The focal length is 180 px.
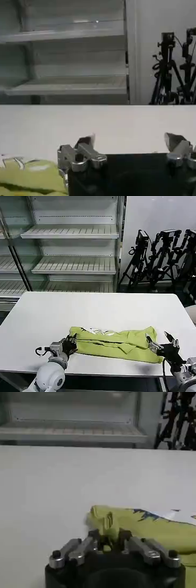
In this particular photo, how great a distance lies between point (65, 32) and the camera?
3.725 feet

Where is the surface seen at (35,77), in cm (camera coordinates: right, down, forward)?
(-55.3, -18.1, 168.7)

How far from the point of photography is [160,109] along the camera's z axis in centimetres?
61.5

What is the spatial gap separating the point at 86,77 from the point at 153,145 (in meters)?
1.163

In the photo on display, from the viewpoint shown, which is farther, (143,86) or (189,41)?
(143,86)

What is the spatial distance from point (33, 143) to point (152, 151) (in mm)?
315

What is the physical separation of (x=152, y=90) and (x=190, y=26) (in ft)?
2.047

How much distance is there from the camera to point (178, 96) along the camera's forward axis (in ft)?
3.751

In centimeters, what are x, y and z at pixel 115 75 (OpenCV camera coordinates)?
(14.6, -18.7, 146.6)

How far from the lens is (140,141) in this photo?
17.35 inches

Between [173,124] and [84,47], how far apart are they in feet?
3.771

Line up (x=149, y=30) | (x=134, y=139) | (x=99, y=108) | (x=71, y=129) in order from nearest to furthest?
1. (x=134, y=139)
2. (x=71, y=129)
3. (x=99, y=108)
4. (x=149, y=30)

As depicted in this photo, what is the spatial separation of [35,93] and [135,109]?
2.876 ft

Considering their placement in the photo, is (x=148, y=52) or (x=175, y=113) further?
(x=148, y=52)

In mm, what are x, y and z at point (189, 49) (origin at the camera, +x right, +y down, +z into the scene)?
(711, -383, 1289)

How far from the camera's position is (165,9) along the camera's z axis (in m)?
1.389

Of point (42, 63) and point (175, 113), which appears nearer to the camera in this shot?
point (175, 113)

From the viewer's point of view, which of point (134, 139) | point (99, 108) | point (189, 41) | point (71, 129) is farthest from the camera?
point (189, 41)

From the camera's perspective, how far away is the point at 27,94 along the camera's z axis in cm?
132.7

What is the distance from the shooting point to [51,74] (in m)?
1.650

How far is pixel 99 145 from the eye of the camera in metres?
0.454

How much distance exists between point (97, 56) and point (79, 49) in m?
0.162

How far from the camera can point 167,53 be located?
98.5 centimetres
